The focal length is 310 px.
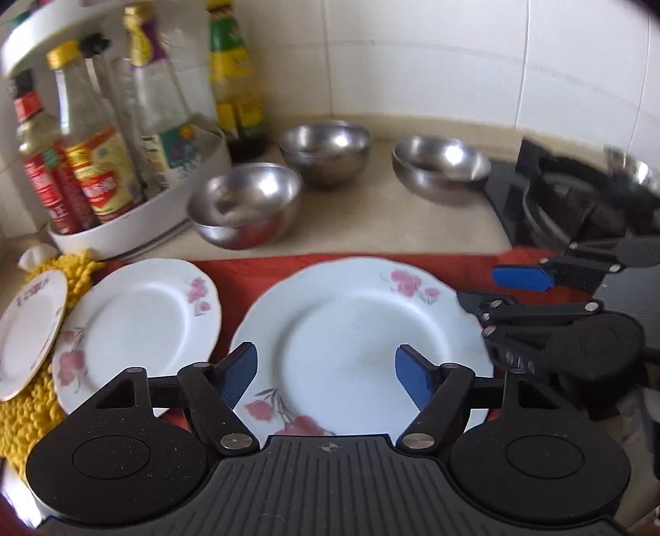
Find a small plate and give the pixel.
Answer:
[29, 330]

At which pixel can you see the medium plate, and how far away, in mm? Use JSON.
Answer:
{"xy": [140, 322], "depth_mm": 249}

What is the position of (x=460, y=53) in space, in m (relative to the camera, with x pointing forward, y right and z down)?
(0.351, 0.203, -0.353)

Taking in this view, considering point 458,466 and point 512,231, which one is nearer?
point 458,466

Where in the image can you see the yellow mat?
(25,417)

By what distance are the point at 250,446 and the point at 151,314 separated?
248mm

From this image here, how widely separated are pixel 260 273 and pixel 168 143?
18.0 centimetres

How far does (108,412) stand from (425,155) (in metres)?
0.406

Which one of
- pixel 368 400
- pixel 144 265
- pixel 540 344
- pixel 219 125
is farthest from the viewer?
pixel 219 125

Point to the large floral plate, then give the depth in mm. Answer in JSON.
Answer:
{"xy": [355, 330], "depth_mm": 234}

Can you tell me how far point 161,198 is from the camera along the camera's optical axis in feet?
0.953

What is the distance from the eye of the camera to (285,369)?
21.6 centimetres

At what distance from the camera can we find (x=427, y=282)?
236 mm

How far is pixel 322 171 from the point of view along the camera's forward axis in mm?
327

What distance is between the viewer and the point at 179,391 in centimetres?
8.7

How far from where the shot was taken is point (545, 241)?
0.276 m

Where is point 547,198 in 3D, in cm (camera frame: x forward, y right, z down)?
(25.9, 23.1, -8.6)

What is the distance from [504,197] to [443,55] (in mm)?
245

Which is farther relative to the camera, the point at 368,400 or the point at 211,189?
the point at 211,189

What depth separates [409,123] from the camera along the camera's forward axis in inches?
18.01

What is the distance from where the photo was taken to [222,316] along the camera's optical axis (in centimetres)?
25.7
